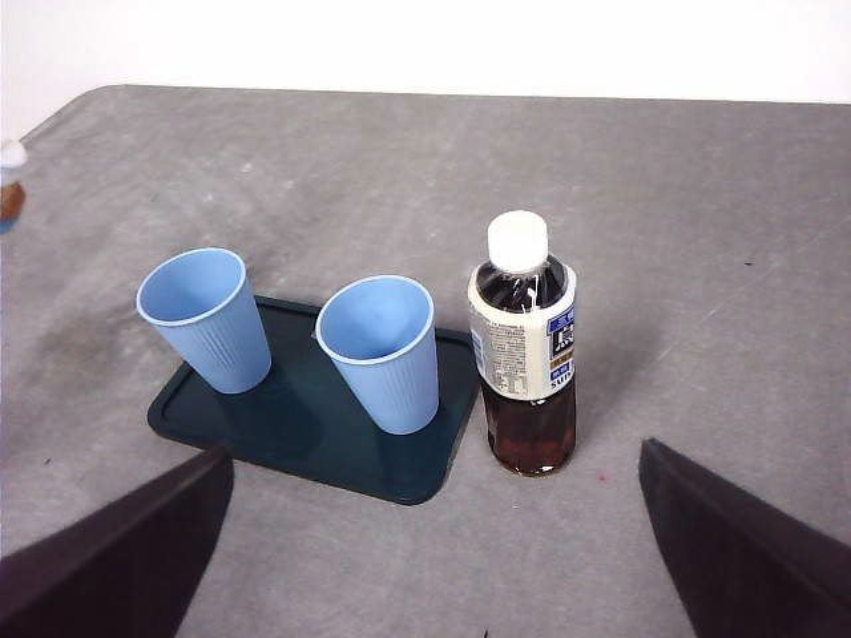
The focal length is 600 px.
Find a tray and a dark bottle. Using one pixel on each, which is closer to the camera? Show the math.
Tray: pixel (307, 439), depth ≈ 47.4 cm
Dark bottle: pixel (529, 348), depth ≈ 32.8 cm
Depths: 32.8 < 47.4
Closer: dark bottle
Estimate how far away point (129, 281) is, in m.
0.641
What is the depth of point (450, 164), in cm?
70.5
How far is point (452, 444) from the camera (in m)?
0.455
